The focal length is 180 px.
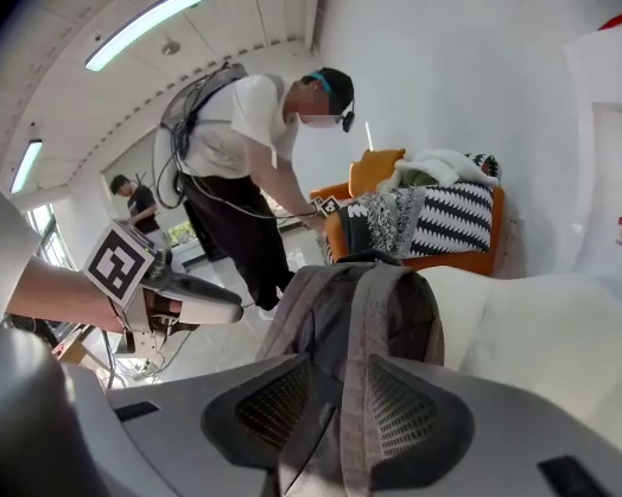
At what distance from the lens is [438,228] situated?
0.412 m

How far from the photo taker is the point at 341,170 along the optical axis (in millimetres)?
2473

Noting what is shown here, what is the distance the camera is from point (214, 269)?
2.284 metres

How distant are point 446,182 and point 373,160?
2.789 ft

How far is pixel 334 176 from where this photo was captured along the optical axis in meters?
2.510

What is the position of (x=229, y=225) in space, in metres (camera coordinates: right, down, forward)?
(-0.347, -0.098, 0.748)

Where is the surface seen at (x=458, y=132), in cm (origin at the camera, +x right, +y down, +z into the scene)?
(61.9, -53.2, 55.6)

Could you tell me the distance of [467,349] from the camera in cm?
19.0

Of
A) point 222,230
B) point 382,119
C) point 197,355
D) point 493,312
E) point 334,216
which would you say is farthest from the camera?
point 382,119

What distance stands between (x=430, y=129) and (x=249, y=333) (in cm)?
147.9

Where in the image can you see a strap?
(363,316)

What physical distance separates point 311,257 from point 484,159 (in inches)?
56.79

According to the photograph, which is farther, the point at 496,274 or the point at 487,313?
the point at 496,274

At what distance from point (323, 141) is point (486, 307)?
2708 millimetres

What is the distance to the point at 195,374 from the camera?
74.7cm

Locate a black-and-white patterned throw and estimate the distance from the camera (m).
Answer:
(440, 216), 0.408 m

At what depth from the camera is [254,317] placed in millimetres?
1053

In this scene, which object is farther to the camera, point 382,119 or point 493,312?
point 382,119

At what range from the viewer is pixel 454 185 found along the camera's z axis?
16.34 inches
